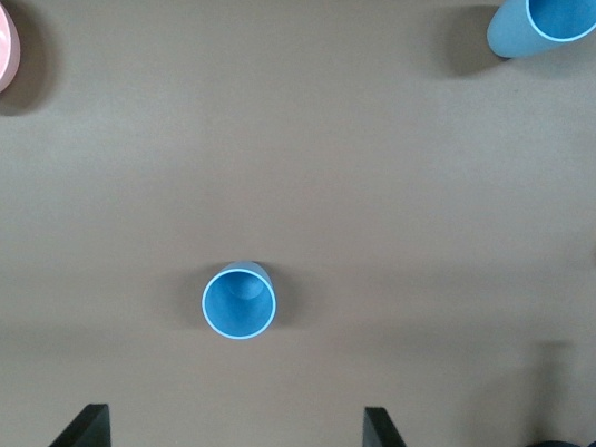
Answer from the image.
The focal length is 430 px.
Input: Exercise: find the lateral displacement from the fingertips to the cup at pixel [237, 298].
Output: 2.6 centimetres to the left
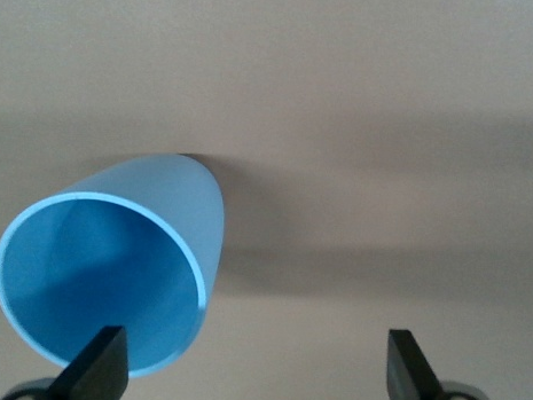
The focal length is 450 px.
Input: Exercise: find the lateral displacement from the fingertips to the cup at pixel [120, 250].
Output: 8.0 centimetres to the left
